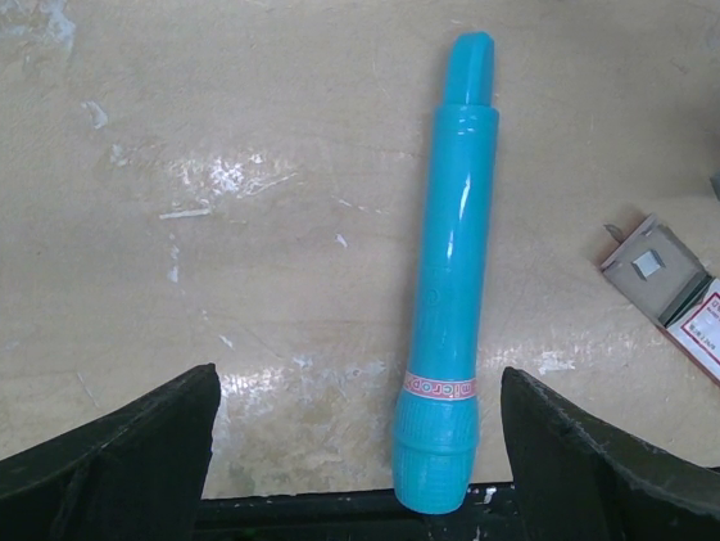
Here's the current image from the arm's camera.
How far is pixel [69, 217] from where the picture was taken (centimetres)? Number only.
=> 29.2
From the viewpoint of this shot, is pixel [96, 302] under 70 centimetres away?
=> yep
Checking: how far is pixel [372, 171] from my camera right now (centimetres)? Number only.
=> 28.8
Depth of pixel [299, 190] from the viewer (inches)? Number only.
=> 11.4
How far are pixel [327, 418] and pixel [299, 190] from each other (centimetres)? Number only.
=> 12.5
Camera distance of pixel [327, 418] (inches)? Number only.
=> 12.0
